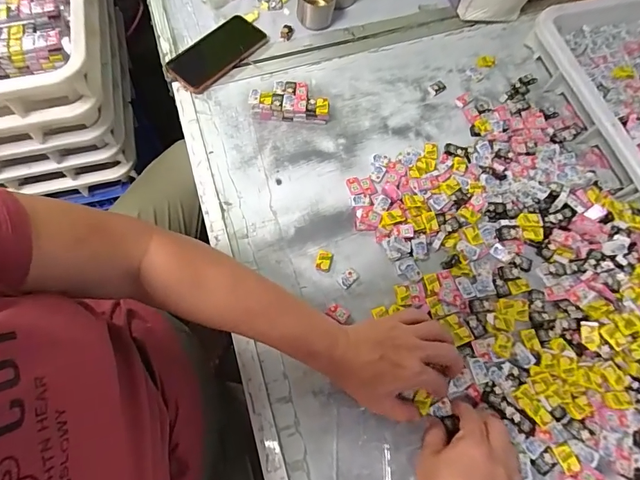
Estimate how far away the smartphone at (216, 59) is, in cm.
63.9
